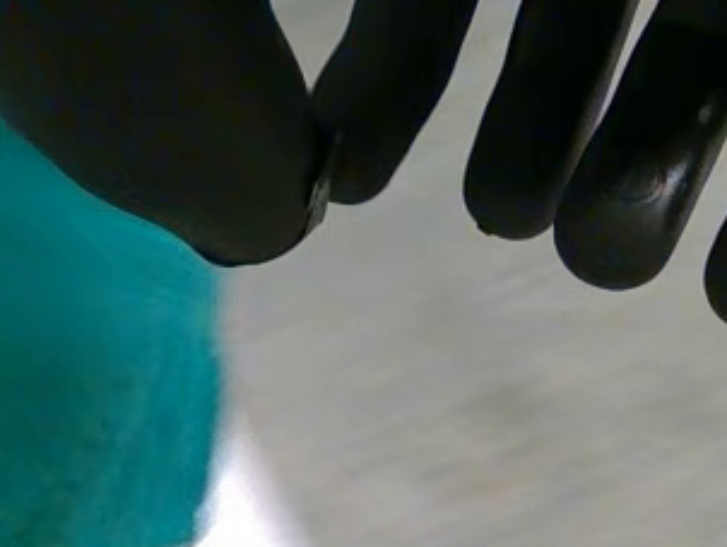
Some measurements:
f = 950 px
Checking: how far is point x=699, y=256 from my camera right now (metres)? Maybe 0.518 m.
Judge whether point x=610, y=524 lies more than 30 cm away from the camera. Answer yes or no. yes
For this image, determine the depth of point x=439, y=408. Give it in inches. Point x=439, y=408 sits about 22.0 in away.
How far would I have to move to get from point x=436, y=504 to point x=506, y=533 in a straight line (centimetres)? roughly 4.5 cm
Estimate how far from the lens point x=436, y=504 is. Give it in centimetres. Around 55.9 cm.
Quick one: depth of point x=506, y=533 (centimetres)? About 54.8 cm from the camera.
